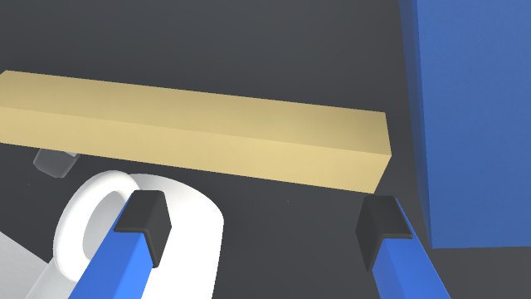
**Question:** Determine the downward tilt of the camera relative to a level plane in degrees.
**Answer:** 42°

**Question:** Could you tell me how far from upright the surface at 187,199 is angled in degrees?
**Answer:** 8°

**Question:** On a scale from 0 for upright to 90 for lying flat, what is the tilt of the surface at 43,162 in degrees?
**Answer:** 90°

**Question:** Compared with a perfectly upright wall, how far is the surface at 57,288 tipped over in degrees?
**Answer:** 1°

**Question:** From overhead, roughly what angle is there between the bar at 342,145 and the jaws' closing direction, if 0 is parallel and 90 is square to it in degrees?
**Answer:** 0°

